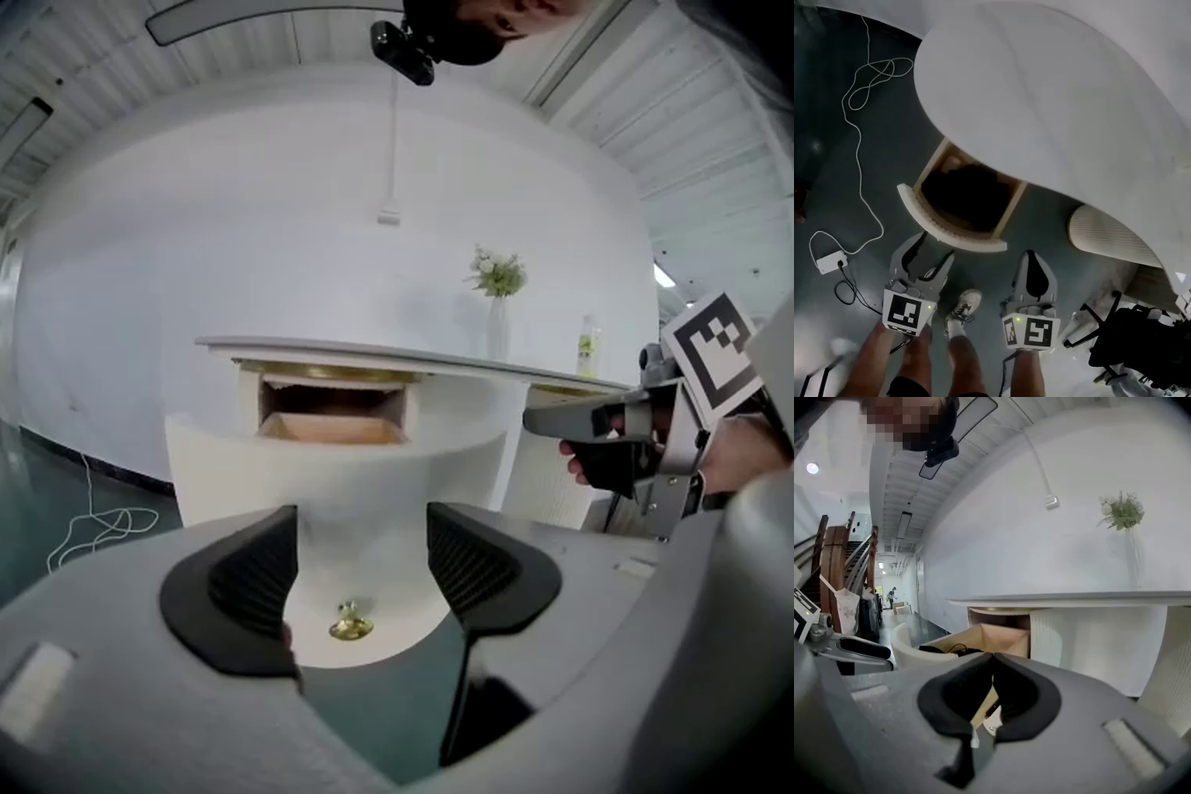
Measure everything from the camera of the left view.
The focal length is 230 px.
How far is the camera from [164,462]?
0.755 metres

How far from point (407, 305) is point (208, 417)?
3.029 feet

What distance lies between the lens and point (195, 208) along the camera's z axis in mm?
614

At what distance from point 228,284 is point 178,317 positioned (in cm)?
26.5

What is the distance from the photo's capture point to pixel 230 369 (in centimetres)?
76.7

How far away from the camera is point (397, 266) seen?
0.828 m

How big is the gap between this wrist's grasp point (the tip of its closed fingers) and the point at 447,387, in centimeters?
82.4

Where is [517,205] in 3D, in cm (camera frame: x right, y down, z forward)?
(58.8, -88.0, 87.2)

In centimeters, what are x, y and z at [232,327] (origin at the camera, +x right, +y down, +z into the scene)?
(-62.7, -27.7, 74.3)

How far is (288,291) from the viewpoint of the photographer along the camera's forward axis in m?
0.769

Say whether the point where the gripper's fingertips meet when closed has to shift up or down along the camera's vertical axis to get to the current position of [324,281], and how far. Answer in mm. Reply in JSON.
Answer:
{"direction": "up", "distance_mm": 487}

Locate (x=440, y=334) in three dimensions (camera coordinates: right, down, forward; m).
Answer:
(0.168, -0.243, 0.896)

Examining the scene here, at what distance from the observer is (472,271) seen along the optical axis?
88.2 centimetres

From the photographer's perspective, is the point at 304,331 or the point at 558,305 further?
the point at 558,305

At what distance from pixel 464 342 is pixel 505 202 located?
2.322 feet

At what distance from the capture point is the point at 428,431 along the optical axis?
91.9 centimetres

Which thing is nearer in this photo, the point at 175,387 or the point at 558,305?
the point at 175,387

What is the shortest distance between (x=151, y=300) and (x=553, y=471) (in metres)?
1.628

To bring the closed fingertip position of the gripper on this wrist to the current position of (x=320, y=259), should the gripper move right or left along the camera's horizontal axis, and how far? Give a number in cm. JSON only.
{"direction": "left", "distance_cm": 26.7}

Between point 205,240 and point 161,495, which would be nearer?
point 205,240

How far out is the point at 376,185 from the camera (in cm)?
75.7

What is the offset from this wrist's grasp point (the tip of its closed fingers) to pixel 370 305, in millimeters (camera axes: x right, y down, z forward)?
(-81, -393, 725)

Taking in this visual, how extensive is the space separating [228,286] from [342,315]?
1.552 ft

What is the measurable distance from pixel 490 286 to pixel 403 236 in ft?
1.384

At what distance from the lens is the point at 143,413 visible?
702 mm
